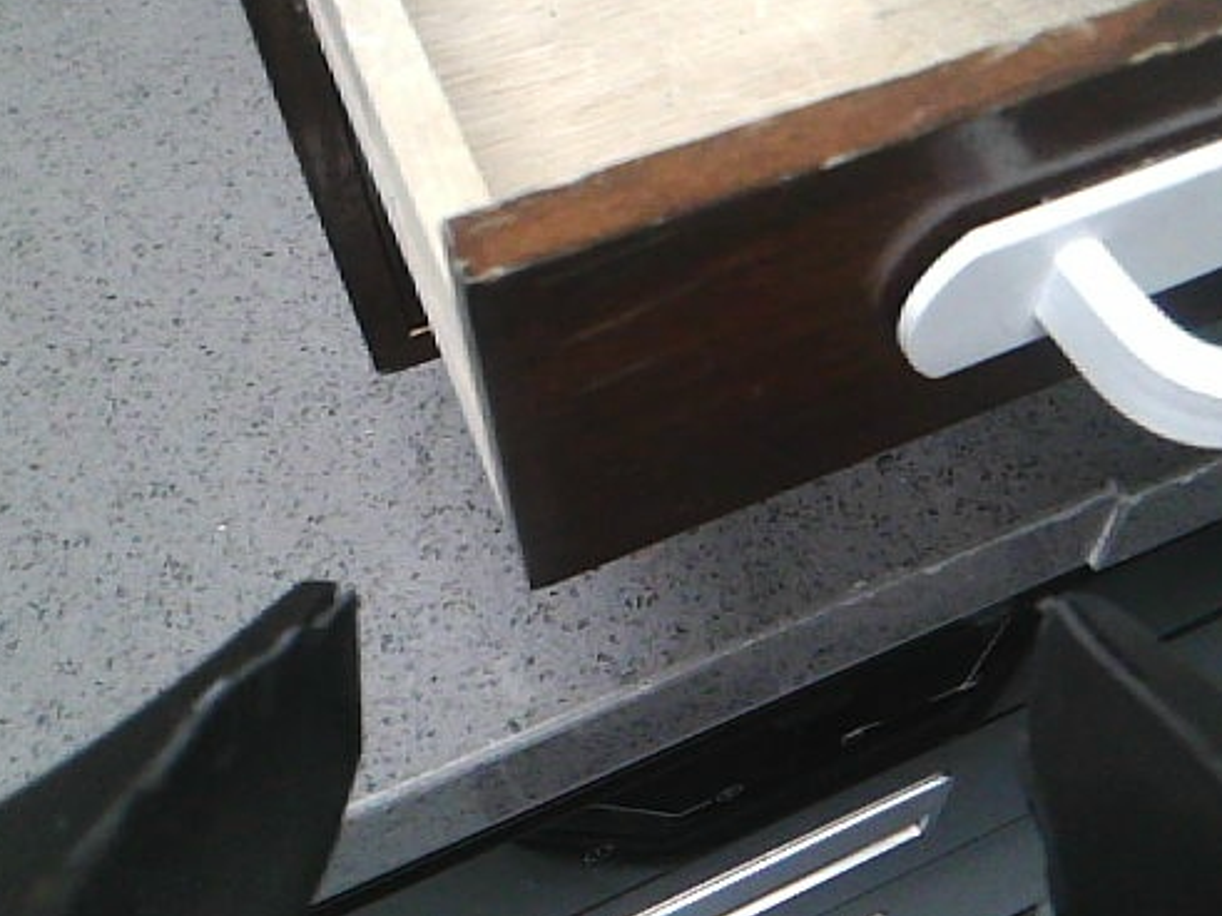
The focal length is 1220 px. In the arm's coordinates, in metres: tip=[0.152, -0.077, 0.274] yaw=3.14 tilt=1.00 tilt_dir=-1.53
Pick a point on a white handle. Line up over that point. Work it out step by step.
White handle: pixel (1153, 362)
Going straight down, the gripper lands: below the picture
Error right in the picture ~ 0.055 m
Error up in the picture ~ 0.044 m
Picture right, in the arm's axes = (cos(yaw), sin(yaw)) = (cos(3.14), sin(3.14)) = (-1.000, 0.002)
Picture up, in the arm's axes = (-sin(yaw), cos(yaw)) = (-0.002, -1.000)
Move = error right * picture right + error up * picture up = 0.055 * (-1.000, 0.002) + 0.044 * (-0.002, -1.000) = (-0.055, -0.044) m
Target = tip + move = (0.152, -0.077) + (-0.055, -0.044) = (0.097, -0.121) m
Distance to move = sqrt((-0.055)**2 + (-0.044)**2) = 0.070 m
Lined up before the move (within 0.02 m)? 0.070 >= 0.02, so no
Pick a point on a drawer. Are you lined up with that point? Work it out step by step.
Drawer: pixel (725, 312)
Going straight down, the gripper lands: below the picture
Error right in the picture ~ 0.003 m
Error up in the picture ~ 0.049 m
Picture right, in the arm's axes = (cos(yaw), sin(yaw)) = (cos(3.14), sin(3.14)) = (-1.000, 0.002)
Picture up, in the arm's axes = (-sin(yaw), cos(yaw)) = (-0.002, -1.000)
Move = error right * picture right + error up * picture up = 0.003 * (-1.000, 0.002) + 0.049 * (-0.002, -1.000) = (-0.003, -0.049) m
Target = tip + move = (0.152, -0.077) + (-0.003, -0.049) = (0.149, -0.126) m
Distance to move = sqrt((-0.003)**2 + (-0.049)**2) = 0.049 m
Lined up (within 0.02 m)? 0.049 >= 0.02, so no
